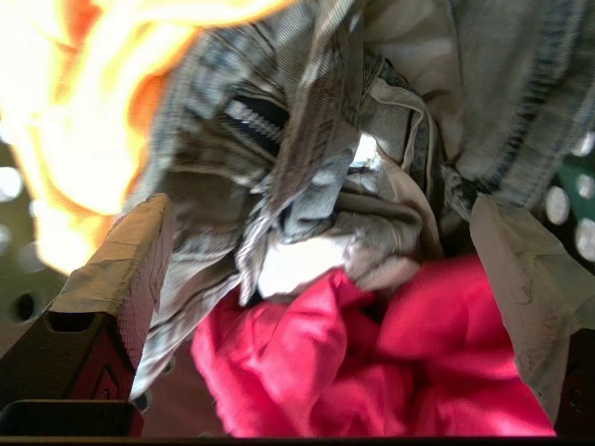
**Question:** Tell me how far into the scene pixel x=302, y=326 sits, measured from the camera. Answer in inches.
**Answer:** 7.3 inches

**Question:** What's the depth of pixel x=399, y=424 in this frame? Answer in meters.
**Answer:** 0.175 meters

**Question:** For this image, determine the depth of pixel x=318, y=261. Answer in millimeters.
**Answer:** 189 millimeters

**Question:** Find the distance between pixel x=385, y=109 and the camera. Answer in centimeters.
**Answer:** 17.8 centimeters

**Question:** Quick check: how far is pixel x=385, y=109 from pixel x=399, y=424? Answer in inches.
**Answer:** 5.5 inches

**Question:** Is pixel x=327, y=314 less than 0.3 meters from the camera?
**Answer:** yes

